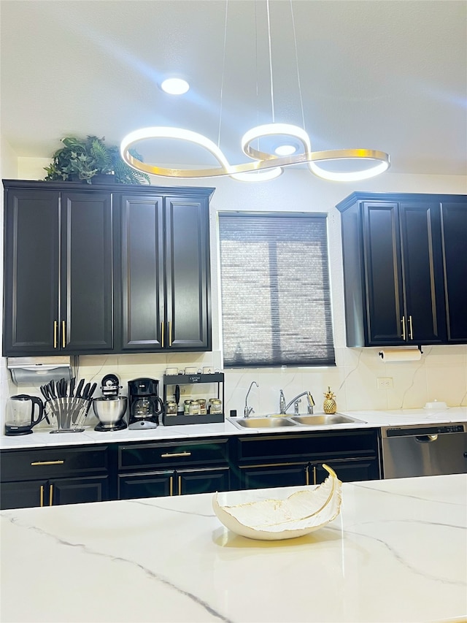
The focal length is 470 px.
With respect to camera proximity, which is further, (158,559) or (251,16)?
(251,16)

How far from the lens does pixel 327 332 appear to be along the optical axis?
378 centimetres

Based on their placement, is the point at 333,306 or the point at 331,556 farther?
the point at 333,306

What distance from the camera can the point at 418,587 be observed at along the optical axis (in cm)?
95

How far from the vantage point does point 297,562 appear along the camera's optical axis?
1066mm

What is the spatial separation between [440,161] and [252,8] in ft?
7.65

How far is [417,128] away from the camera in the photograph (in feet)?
10.5

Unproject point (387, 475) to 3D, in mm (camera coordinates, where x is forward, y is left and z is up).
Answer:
(3043, -996, -1060)

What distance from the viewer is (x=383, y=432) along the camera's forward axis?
307 centimetres

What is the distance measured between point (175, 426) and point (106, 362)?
27.7 inches

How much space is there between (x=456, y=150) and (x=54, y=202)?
296cm

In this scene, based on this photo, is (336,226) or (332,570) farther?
(336,226)

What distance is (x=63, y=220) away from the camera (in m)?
3.10

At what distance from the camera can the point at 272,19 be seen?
7.00ft

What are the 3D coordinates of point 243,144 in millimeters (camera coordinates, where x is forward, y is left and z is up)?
(1489, -31, 528)

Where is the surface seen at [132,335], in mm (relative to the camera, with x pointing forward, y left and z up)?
(3133, 674, -161)

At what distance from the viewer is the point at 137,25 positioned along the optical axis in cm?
215

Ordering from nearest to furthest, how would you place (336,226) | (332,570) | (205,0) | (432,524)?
1. (332,570)
2. (432,524)
3. (205,0)
4. (336,226)

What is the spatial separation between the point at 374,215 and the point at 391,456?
1.74 m

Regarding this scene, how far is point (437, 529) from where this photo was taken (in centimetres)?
124

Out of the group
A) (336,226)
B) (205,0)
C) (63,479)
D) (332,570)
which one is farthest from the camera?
(336,226)

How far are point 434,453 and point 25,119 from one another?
338cm

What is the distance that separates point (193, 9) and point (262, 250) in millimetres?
1947
